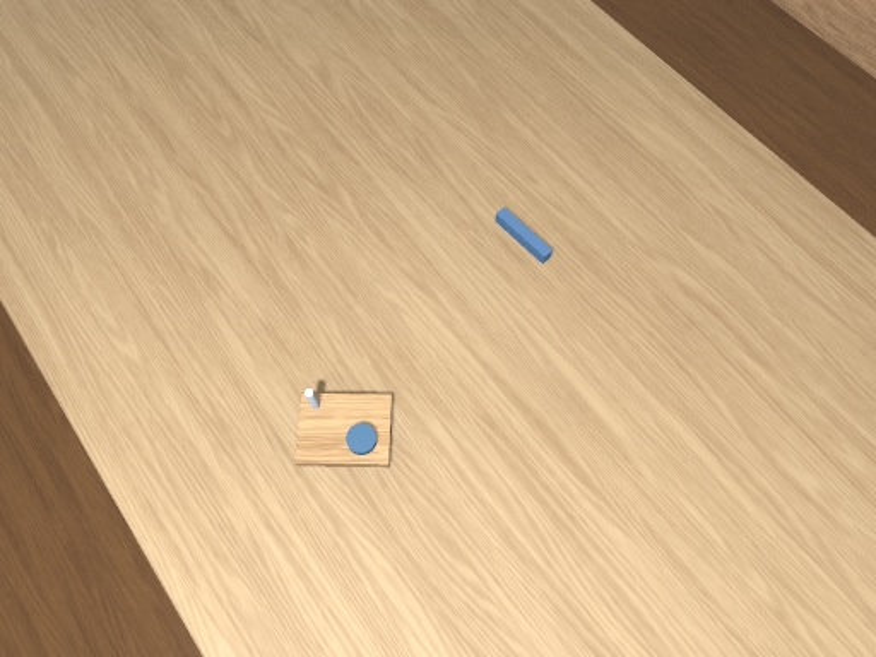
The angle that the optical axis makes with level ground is 67 degrees.
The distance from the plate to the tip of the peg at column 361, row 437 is 0.9cm.
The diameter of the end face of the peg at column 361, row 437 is 2.6cm.
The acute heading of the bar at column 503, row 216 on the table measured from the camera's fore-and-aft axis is 42 degrees.
